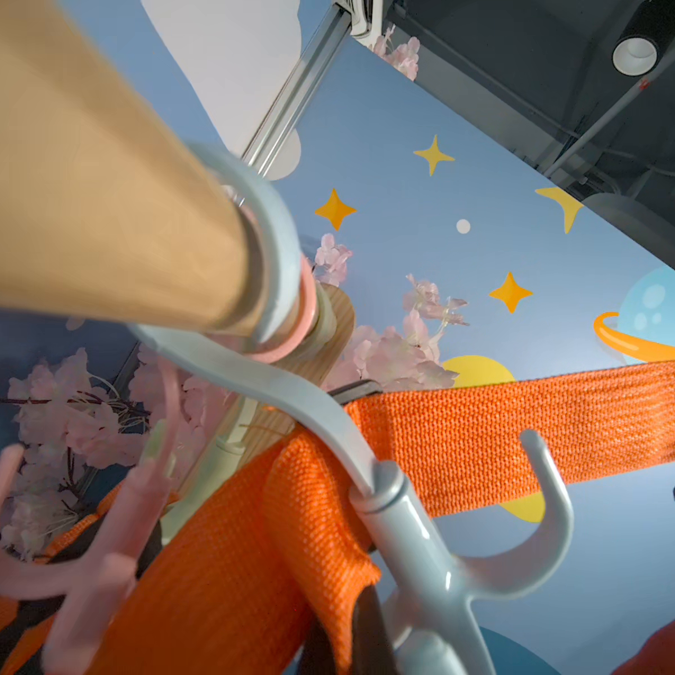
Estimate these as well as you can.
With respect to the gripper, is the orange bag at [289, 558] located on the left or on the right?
left

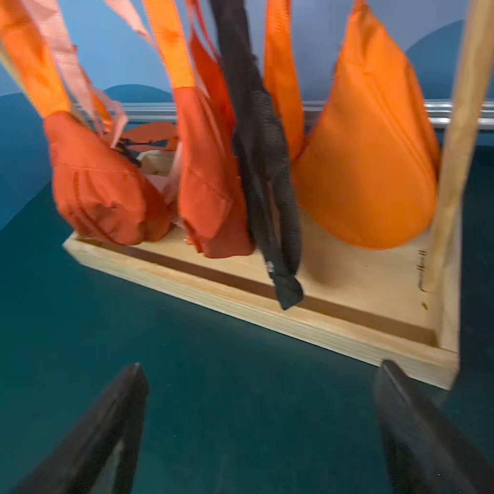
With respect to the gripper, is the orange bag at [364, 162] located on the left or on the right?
right

